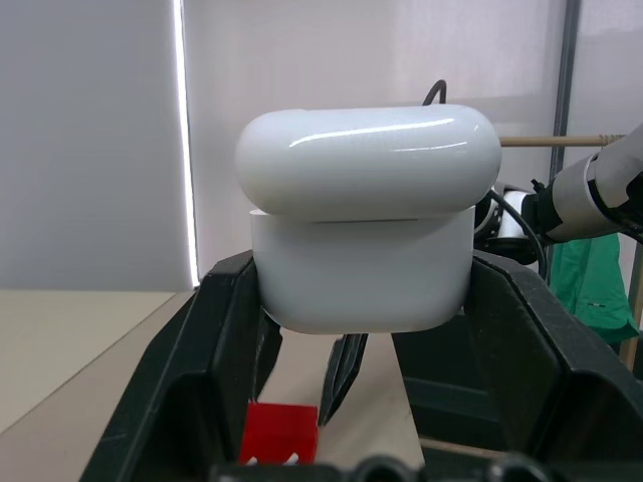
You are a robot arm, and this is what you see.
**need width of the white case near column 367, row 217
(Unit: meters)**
around 0.048 meters

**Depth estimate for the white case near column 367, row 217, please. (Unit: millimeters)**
around 80 millimeters

